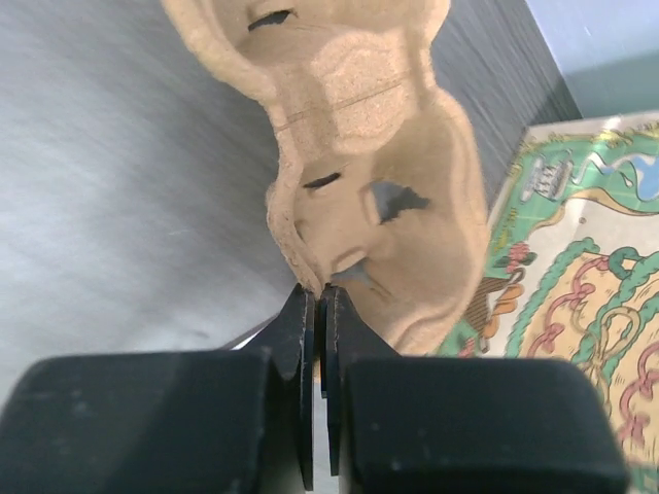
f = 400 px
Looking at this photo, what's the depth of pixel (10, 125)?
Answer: 12.7 cm
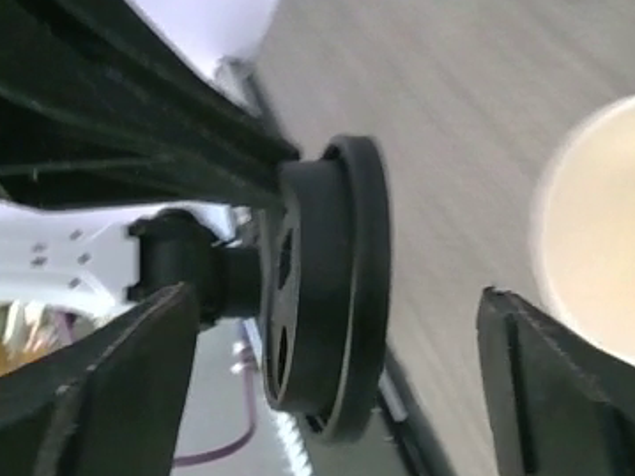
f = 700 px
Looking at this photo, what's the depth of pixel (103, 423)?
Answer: 9.6 cm
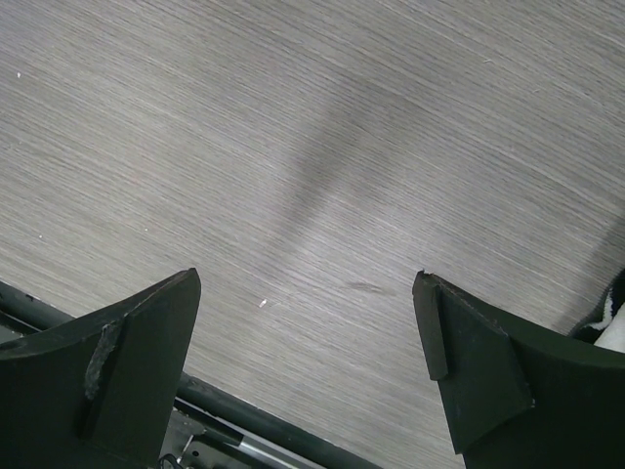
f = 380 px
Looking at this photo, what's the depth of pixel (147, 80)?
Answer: 27.5 cm
